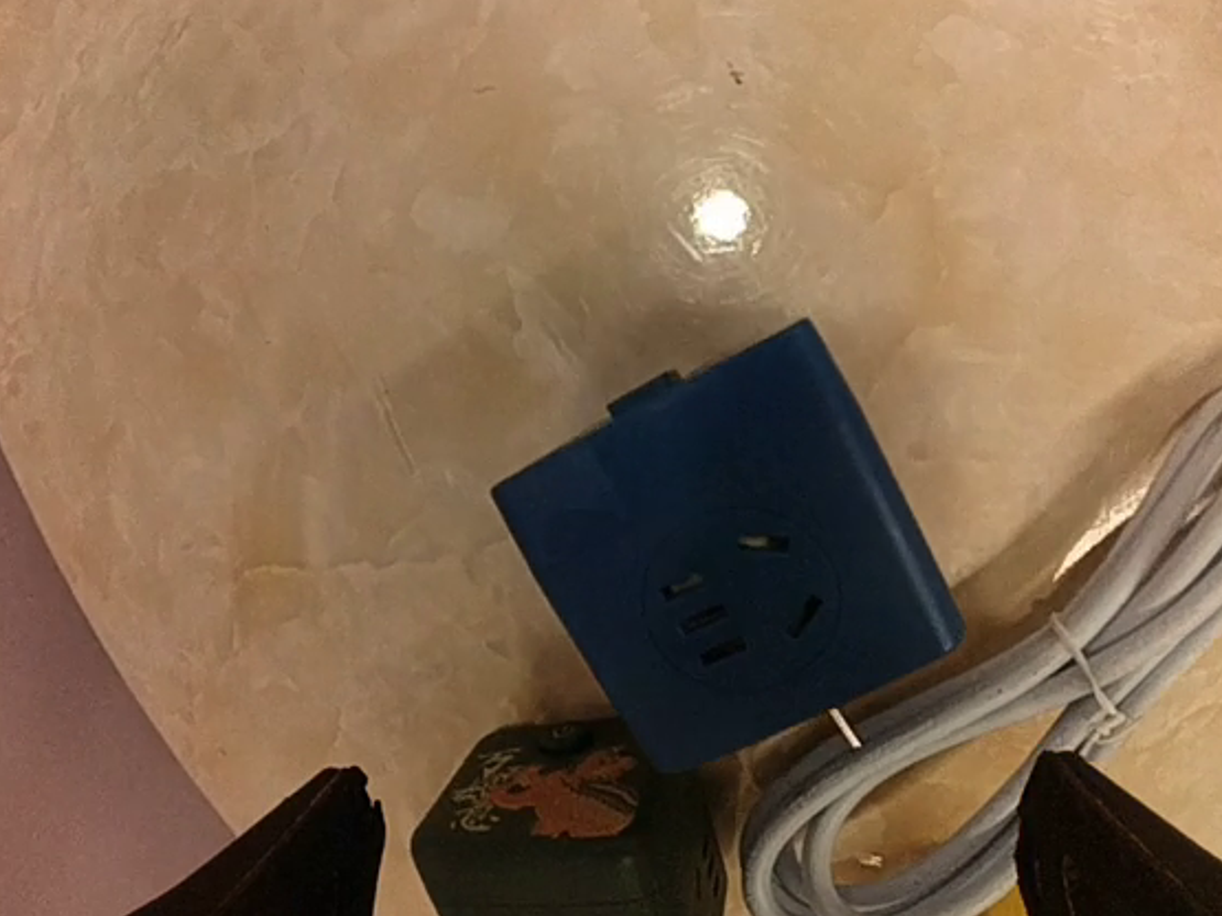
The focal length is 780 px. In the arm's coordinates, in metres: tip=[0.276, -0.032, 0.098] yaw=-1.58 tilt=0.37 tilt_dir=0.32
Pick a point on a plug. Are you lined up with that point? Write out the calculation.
Plug: at (725, 549)
Where the gripper would land: (716, 720)
Offset right in the image ≈ 0.002 m
Offset up in the image ≈ 0.029 m
Image right, in the arm's axes = (cos(yaw), sin(yaw)) = (cos(-1.58), sin(-1.58)) = (-0.009, -1.000)
Image up, in the arm's axes = (-sin(yaw), cos(yaw)) = (1.000, -0.009)
Move = offset right * image right + offset up * image up = 0.002 * (-0.009, -1.000) + 0.029 * (1.000, -0.009) = (0.029, -0.002) m
Goal = tip + move = (0.276, -0.032) + (0.029, -0.002) = (0.305, -0.034) m
Distance to move = sqrt(0.029^2 + (-0.002)^2) = 0.029 m
Lined up (within 0.02 m)? 0.029 >= 0.02, so no
